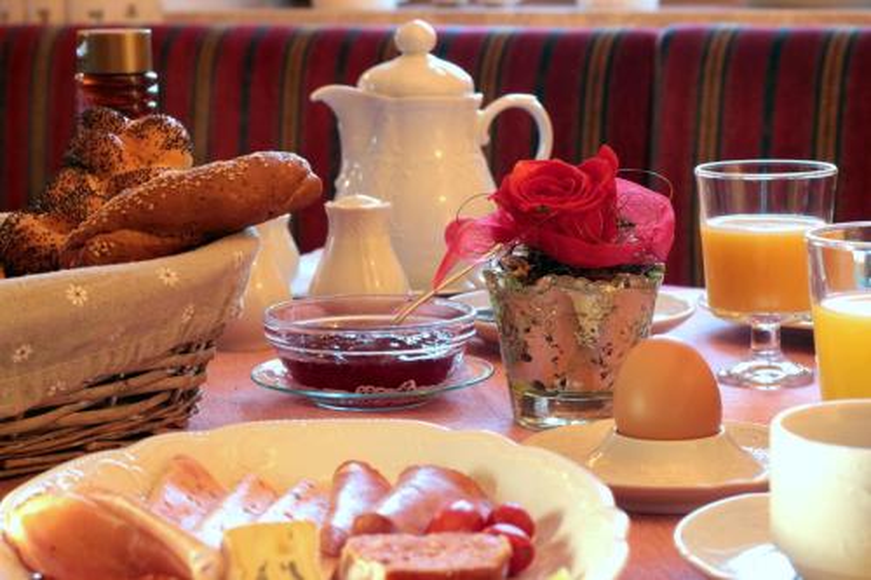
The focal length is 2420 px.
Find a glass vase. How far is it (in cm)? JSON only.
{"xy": [568, 338], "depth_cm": 119.8}
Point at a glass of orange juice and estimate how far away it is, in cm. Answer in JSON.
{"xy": [762, 255], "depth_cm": 137.1}
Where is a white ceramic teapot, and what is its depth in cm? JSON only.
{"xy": [420, 143], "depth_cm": 153.4}
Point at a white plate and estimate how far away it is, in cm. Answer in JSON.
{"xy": [669, 472], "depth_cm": 106.7}
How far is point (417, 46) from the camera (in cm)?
154.9
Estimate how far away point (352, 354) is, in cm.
125.0
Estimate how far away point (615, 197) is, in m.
1.199
